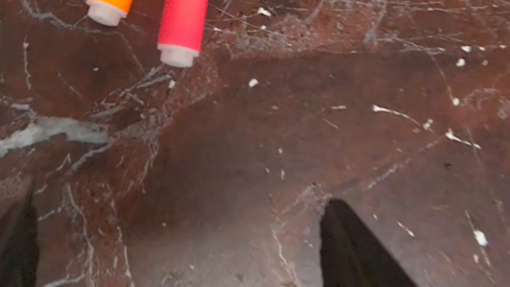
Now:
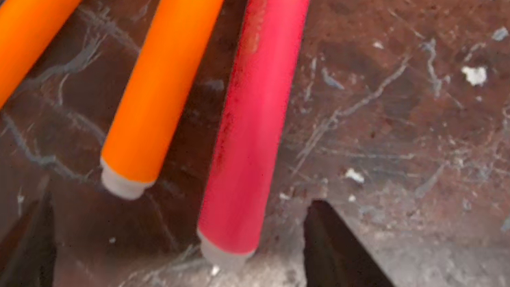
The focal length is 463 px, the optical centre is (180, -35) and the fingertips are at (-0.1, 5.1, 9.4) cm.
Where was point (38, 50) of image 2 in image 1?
out of view
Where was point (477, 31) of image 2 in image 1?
out of view
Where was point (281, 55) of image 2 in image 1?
out of view
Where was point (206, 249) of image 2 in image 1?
[166, 59]
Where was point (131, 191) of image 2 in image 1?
[113, 17]
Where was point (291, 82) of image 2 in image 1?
out of view
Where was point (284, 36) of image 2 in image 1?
out of view
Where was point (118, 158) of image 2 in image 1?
out of view
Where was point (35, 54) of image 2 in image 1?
out of view
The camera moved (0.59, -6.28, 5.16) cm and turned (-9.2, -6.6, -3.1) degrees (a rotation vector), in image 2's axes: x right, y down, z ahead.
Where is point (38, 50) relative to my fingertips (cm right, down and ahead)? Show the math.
Same point in image 1: out of view, so can't triangulate
Estimated depth ≈ 12.2 cm
Right of the camera = (x - centre x) × depth / focal length = (38 - 180) × 12.2 / 463 = -3.7 cm
Down from the camera = (y - centre y) × depth / focal length = (50 - (-35)) × 12.2 / 463 = 2.2 cm
From the fingertips = (right, down, depth) - fingertips = (-3.7, 2.2, 12.2) - (-0.1, 5.1, 9.4) = (-3.6, -2.9, 2.8) cm
Between the fingers? no
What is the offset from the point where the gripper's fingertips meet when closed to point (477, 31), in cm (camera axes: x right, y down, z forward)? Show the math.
Same point in image 1: out of view, so can't triangulate
Estimated depth ≈ 12.8 cm
Right of the camera = (x - centre x) × depth / focal length = (477 - 180) × 12.8 / 463 = 8.2 cm
Down from the camera = (y - centre y) × depth / focal length = (31 - (-35)) × 12.8 / 463 = 1.8 cm
From the fingertips = (right, down, depth) - fingertips = (8.2, 1.8, 12.8) - (-0.1, 5.1, 9.4) = (8.3, -3.3, 3.4) cm
Between the fingers? no
